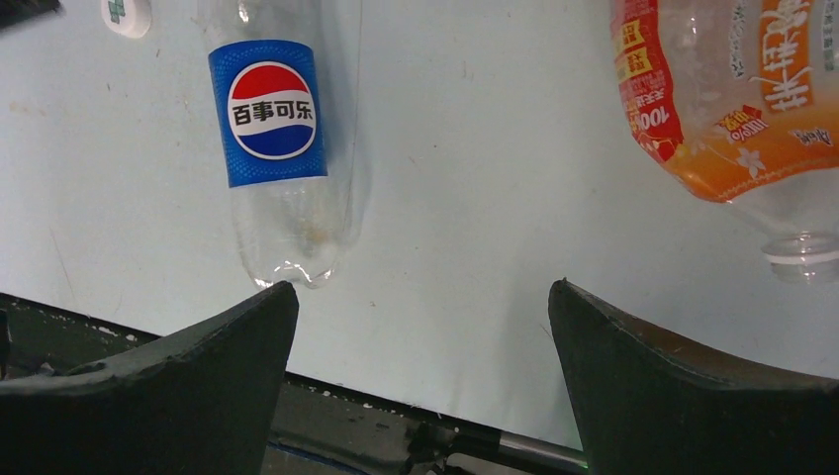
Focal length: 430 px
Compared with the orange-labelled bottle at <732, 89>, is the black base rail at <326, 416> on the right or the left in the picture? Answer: left
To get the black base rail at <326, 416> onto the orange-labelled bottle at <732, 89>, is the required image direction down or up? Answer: up
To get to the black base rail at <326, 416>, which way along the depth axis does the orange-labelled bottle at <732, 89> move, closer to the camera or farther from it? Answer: farther
